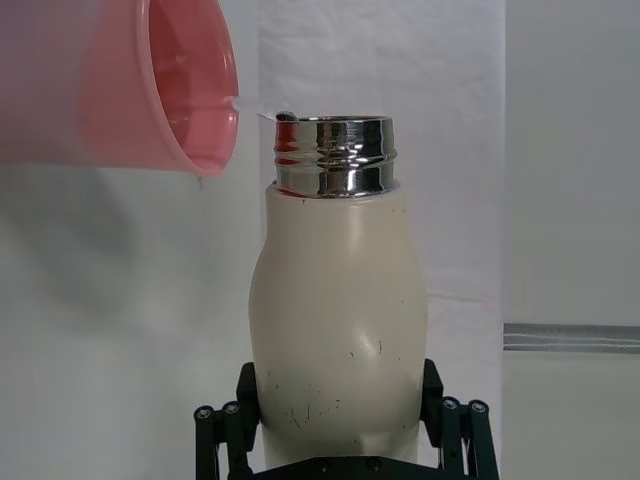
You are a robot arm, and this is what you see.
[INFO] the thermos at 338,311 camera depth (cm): 12.1
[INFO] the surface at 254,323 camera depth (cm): 13.8
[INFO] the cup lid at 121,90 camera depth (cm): 10.9
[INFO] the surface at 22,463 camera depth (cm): 14.9
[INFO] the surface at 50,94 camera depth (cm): 11.6
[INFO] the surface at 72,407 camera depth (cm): 17.3
